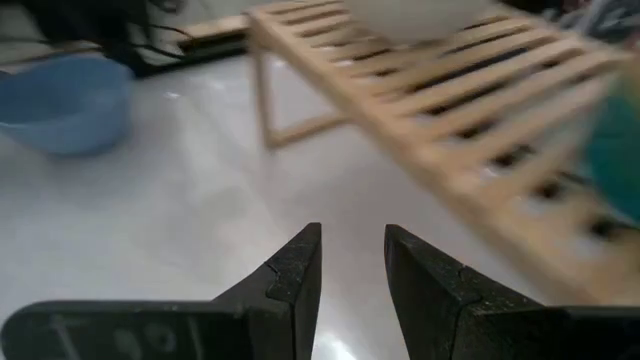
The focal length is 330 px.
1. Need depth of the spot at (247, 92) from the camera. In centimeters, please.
54.9 cm.
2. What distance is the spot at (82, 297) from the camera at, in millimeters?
294 mm.
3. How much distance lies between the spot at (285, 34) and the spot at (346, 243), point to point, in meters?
0.214 m.
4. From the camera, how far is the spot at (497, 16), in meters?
0.338 m.
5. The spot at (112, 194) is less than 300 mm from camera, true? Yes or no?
No.
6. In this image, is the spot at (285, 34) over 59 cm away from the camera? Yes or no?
No.
